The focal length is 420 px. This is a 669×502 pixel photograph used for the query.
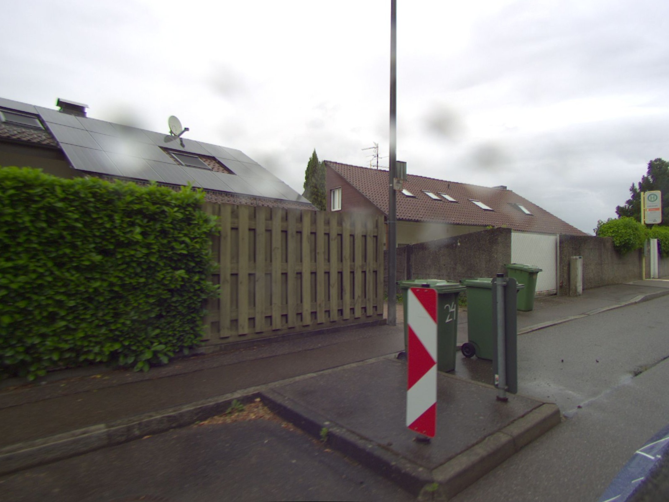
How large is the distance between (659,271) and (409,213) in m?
12.0

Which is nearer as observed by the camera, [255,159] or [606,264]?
[606,264]

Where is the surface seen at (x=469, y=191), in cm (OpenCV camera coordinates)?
(945, -401, 2956)

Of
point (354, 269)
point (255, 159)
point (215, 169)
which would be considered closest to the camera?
point (354, 269)

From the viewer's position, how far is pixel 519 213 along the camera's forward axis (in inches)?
1114

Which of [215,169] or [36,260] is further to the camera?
[215,169]

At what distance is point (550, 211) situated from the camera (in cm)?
3215

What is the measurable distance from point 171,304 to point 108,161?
297 inches

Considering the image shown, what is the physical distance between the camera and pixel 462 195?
2776 centimetres

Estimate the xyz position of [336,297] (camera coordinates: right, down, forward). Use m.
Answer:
(0.02, 0.72, 6.68)

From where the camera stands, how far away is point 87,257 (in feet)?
13.8

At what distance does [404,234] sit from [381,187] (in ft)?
9.38

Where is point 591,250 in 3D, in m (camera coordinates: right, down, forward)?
(8.60, -0.03, 14.31)

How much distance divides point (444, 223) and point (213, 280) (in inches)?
753

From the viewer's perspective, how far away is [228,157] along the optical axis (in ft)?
53.1

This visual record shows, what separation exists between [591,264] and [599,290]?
1056mm

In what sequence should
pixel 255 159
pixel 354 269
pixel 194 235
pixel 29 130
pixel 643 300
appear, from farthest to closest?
pixel 255 159 → pixel 643 300 → pixel 29 130 → pixel 354 269 → pixel 194 235

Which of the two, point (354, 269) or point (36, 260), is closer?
point (36, 260)

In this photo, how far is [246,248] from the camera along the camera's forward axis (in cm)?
560

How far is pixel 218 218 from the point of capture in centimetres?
535

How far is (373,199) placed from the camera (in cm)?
2121

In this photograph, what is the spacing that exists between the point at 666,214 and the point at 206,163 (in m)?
22.4

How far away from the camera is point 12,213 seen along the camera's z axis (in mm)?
3747
